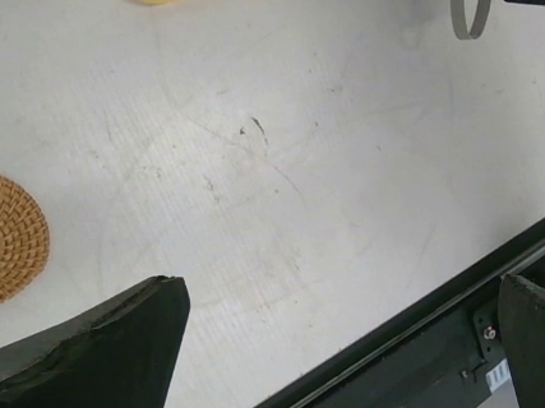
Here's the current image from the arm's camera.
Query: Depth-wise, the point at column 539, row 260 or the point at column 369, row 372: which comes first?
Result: The point at column 369, row 372.
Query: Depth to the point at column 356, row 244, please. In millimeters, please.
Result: 537 mm.
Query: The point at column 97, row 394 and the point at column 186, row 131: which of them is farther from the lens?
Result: The point at column 186, row 131.
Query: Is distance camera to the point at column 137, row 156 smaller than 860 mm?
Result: Yes.
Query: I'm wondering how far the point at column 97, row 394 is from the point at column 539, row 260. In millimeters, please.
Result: 651 mm.
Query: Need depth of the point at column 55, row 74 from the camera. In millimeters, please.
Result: 423 mm.
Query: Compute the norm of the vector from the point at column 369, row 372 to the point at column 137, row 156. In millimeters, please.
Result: 311 mm.
